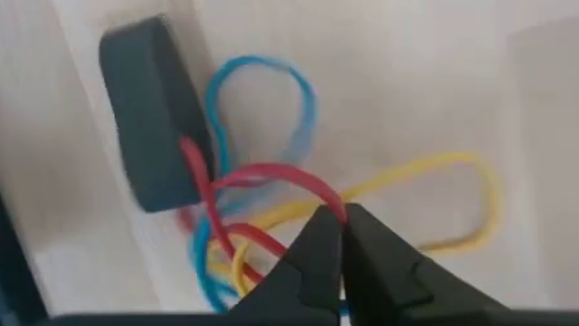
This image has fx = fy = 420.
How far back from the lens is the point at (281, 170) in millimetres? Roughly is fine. Approx. 146 millimetres
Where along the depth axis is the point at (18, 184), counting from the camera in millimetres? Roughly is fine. Approx. 159 millimetres
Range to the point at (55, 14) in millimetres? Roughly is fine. Approx. 143 millimetres
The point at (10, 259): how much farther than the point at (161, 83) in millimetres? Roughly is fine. Approx. 32 millimetres
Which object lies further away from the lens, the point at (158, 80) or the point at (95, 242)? The point at (95, 242)
